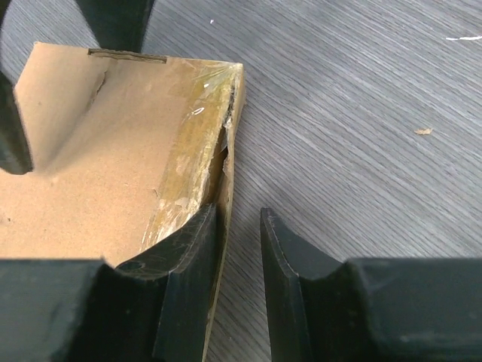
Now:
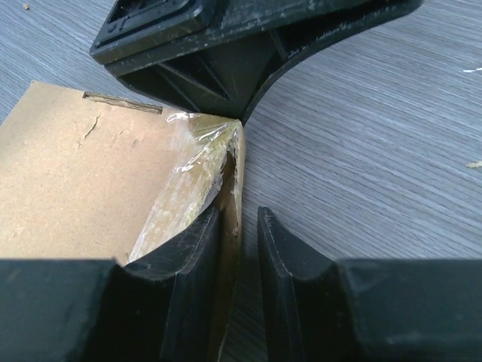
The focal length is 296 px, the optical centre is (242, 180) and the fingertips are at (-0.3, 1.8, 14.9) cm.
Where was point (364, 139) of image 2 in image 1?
[330, 95]
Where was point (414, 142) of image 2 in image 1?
[375, 104]
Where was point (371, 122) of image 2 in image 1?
[341, 79]
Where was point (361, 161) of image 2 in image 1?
[321, 114]
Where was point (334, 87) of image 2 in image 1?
[315, 40]
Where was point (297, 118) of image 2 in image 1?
[274, 66]
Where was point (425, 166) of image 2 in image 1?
[378, 127]
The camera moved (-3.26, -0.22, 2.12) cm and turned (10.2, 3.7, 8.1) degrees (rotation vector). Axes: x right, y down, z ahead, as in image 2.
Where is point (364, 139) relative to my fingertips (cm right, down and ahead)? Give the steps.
Same point in image 1: (330, 95)
Lens distortion: small
Corrected for the turn = (330, 95) rotated by (-10.2, -3.7, -8.1) degrees = (298, 141)
Shift in x = 298 - 364 = -66 px
Pixels from centre = 298 - 242 = 56 px
Depth = (focal length * move right - pixels from centre * move ahead) / shift = (296 * (-3.26) - 56 * 2.12) / (-66) = (-964.96 - 118.72) / (-66) = -1083.68 / (-66) = 16.4 cm
Right of the camera = (x - centre x) * depth / focal length = (364 - 242) * 16.4 / 296 = 6.8 cm
Down from the camera = (y - centre y) * depth / focal length = (139 - 180) * 16.4 / 296 = -2.3 cm
From the fingertips = (right, down, depth) - fingertips = (6.8, -2.3, 16.4) - (-0.3, 1.8, 14.9) = (7.1, -4.1, 1.5) cm
Between the fingers? no
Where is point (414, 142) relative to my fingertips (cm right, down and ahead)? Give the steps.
Same point in image 1: (375, 104)
Lens distortion: small
Corrected for the turn = (375, 104) rotated by (-10.2, -3.7, -8.1) degrees = (341, 144)
Shift in x = 341 - 414 = -73 px
Pixels from centre = 341 - 242 = 99 px
Depth = (focal length * move right - pixels from centre * move ahead) / shift = (296 * (-3.26) - 99 * 2.12) / (-73) = (-964.96 - 209.88) / (-73) = -1174.84 / (-73) = 16.1 cm
Right of the camera = (x - centre x) * depth / focal length = (414 - 242) * 16.1 / 296 = 9.4 cm
Down from the camera = (y - centre y) * depth / focal length = (142 - 180) * 16.1 / 296 = -2.1 cm
From the fingertips = (right, down, depth) - fingertips = (9.4, -2.1, 16.1) - (-0.3, 1.8, 14.9) = (9.7, -3.9, 1.2) cm
Between the fingers? no
